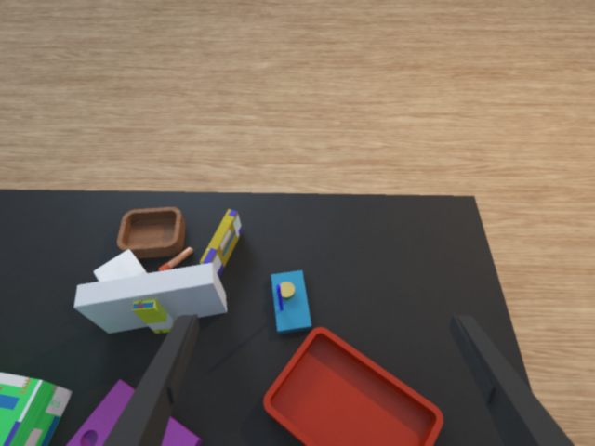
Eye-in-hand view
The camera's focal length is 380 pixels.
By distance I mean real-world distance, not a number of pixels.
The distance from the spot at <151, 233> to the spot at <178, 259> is 60 millimeters.
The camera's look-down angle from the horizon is 56 degrees.
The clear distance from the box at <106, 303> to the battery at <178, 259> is 36 millimeters.
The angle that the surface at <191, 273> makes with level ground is 0 degrees.
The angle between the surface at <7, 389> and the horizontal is 0 degrees.
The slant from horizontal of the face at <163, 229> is 0 degrees.
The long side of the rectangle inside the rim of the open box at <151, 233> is 62 millimeters.
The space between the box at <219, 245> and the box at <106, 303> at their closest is 17 millimeters.
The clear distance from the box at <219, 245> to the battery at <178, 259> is 30 millimeters.
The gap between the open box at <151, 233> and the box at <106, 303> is 63 millimeters.
